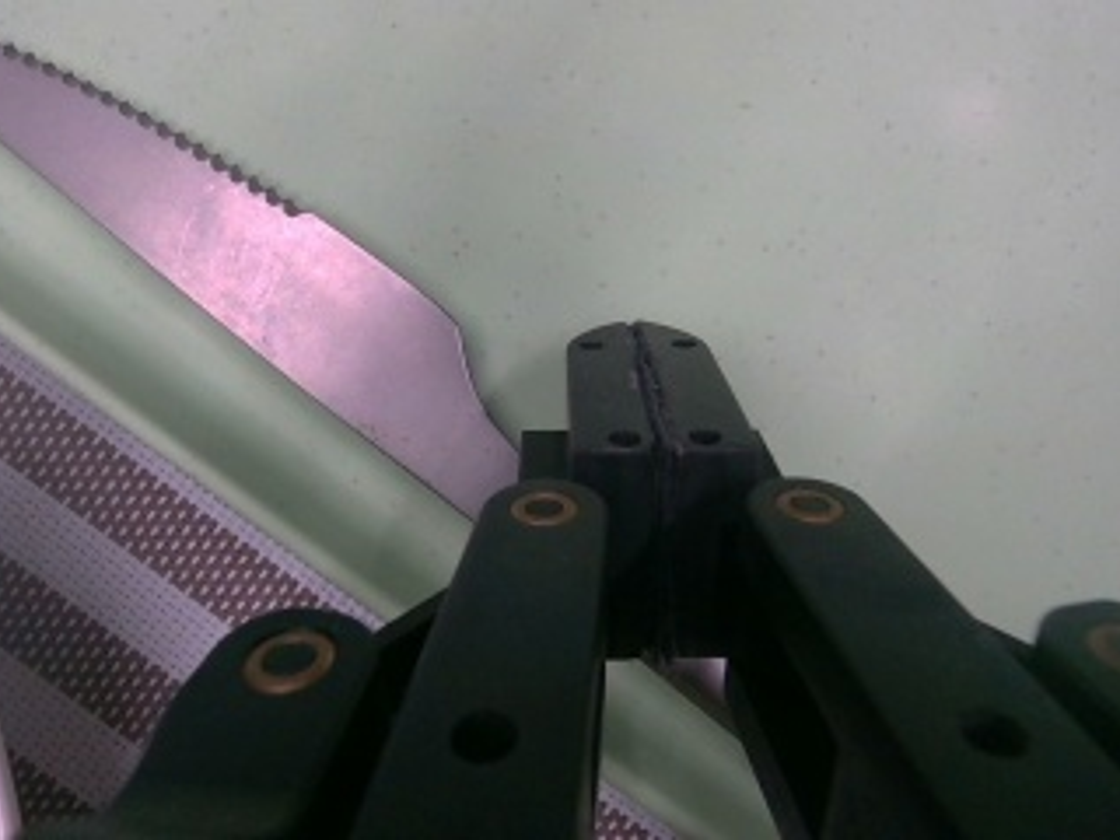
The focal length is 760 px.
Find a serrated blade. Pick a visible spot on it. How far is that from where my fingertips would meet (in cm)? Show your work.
Where the fingertips would meet: pixel (645, 433), depth ≈ 11.2 cm
Serrated blade: pixel (285, 281), depth ≈ 11.1 cm
Forward = object depth - fingertip depth = 11.1 - 11.2 = -0.1 cm
Right of the fingertips ≈ -5.3 cm
Down from the fingertips ≈ -2.2 cm
Distance = sqrt(forward^2 + right^2 + down^2) = sqrt((-0.1)^2 + (-5.3)^2 + (-2.2)^2) = 5.7 cm
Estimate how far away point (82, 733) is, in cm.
11.2
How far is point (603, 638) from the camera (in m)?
0.07
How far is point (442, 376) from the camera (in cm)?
11.1
